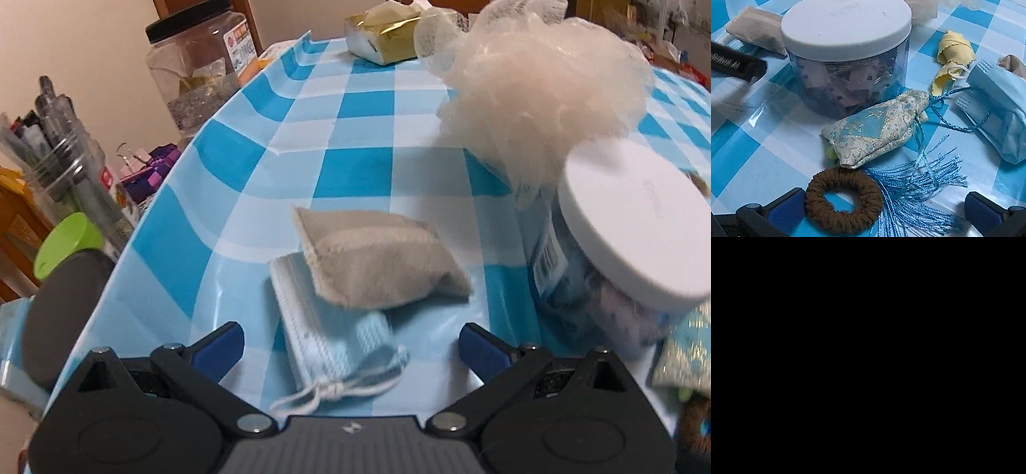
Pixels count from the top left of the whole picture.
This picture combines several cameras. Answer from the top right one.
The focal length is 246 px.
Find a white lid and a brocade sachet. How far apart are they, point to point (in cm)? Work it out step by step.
White lid: at (846, 23), depth ≈ 14.8 cm
Brocade sachet: at (875, 129), depth ≈ 15.3 cm
Gap across the image ≈ 7.2 cm
Depth gap = 15.3 - 14.8 = 0.5 cm
Total distance = √(gap across the image² + depth gap²) = √(7.2² + 0.5²) = 7.2 cm
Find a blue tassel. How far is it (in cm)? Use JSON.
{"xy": [912, 197], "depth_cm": 15.3}
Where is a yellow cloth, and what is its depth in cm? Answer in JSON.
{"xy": [953, 55], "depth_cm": 21.5}
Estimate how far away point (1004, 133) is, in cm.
16.2
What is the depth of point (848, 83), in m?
0.16
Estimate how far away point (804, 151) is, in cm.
17.0
